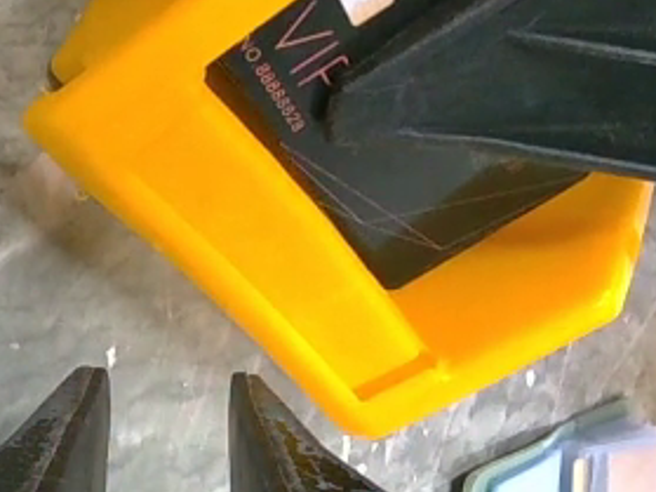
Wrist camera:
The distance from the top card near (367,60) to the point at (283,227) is 34 millimetres.
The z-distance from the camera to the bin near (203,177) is 164 millimetres.
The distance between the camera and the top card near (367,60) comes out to 172 millimetres.
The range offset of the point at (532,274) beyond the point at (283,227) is 44 millimetres.
